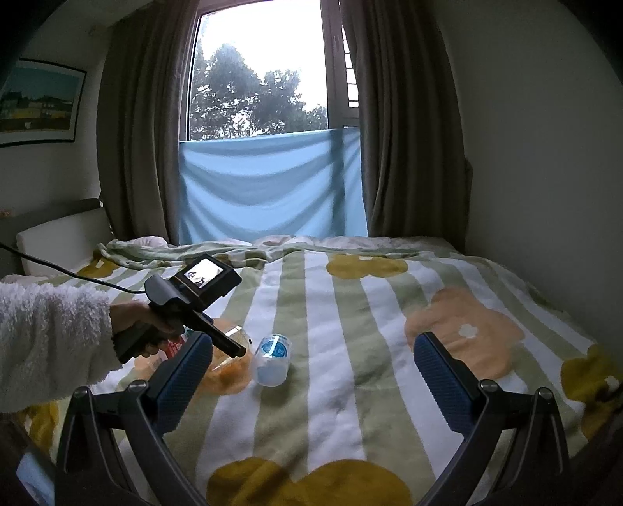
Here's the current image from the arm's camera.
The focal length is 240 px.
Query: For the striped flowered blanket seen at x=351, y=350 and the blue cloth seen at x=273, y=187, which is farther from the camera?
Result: The blue cloth.
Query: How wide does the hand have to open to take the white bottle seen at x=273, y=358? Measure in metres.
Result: ~0.054m.
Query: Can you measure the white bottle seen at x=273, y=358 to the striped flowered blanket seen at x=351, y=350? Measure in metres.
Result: ~0.150m.
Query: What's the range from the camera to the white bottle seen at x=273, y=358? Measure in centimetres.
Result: ~33.0cm.
